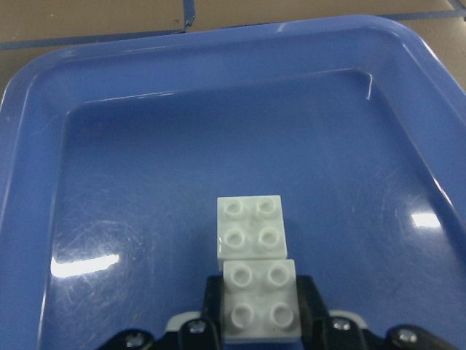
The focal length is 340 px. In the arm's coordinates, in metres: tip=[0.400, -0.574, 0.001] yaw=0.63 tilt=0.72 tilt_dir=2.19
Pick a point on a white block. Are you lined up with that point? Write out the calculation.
White block: at (261, 309)
Where the gripper would land if lowered straight down: (260, 299)
Offset right in the image ≈ -0.001 m
Offset up in the image ≈ -0.010 m
Image right, in the arm's axes = (cos(yaw), sin(yaw)) = (cos(0.63), sin(0.63)) = (0.808, 0.589)
Image up, in the arm's axes = (-sin(yaw), cos(yaw)) = (-0.589, 0.808)
Move = offset right × image right + offset up × image up = -0.001 × (0.808, 0.589) + (-0.010) × (-0.589, 0.808) = (0.005, -0.009) m
New position = tip + move = (0.400, -0.574) + (0.005, -0.009) = (0.405, -0.583) m
Length of the move = √(0.005² + (-0.009)²) = 0.010 m
Lined up (within 0.02 m)? 0.010 < 0.02, so yes
